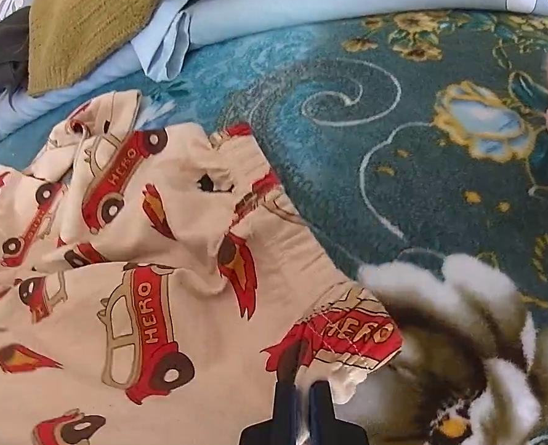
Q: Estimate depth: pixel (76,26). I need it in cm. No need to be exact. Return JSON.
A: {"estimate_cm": 37}
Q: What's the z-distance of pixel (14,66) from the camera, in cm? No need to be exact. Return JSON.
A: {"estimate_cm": 42}
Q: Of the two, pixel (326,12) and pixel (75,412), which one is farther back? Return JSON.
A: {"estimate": "pixel (326,12)"}
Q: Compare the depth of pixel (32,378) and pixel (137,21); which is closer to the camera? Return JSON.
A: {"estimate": "pixel (32,378)"}
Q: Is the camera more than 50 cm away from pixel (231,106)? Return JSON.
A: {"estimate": false}
